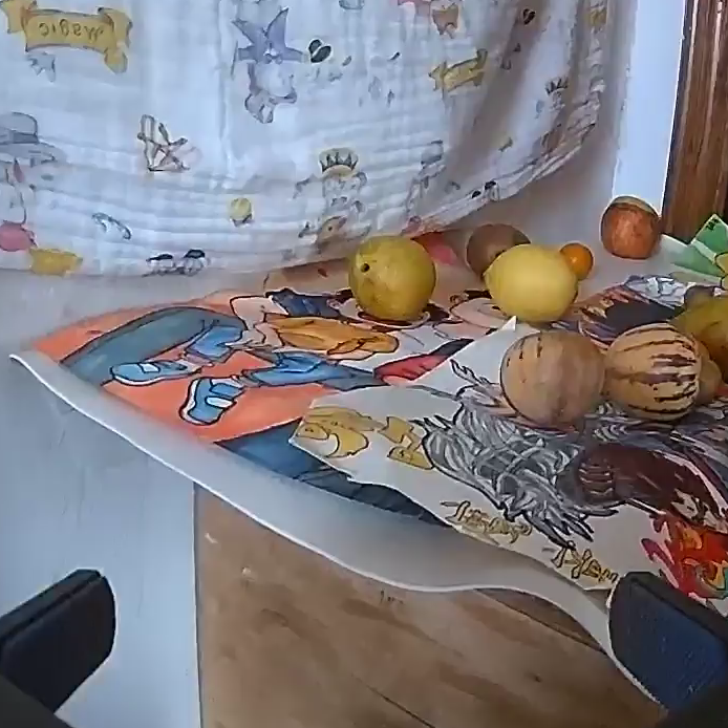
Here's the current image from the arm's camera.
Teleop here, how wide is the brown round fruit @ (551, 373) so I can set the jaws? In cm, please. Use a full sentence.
A grasp on the brown round fruit @ (551, 373) requires a jaw opening of about 4.7 centimeters.

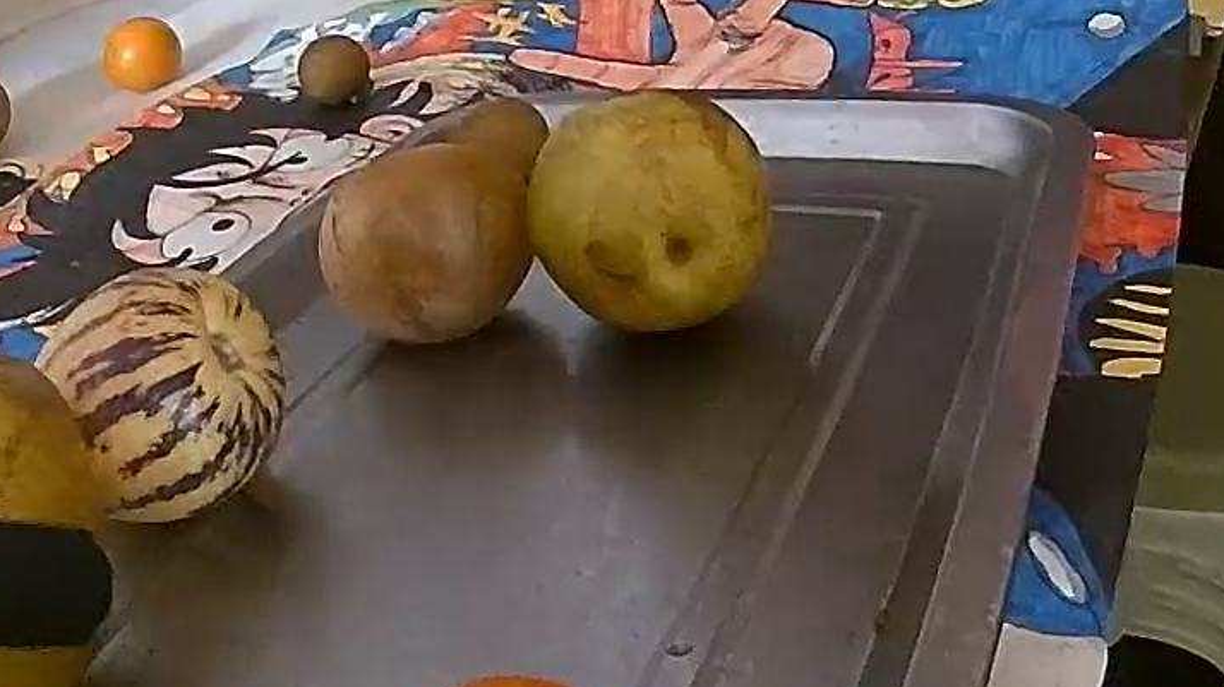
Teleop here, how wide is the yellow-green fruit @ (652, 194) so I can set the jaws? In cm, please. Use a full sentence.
A grasp on the yellow-green fruit @ (652, 194) requires a jaw opening of about 4.9 centimeters.

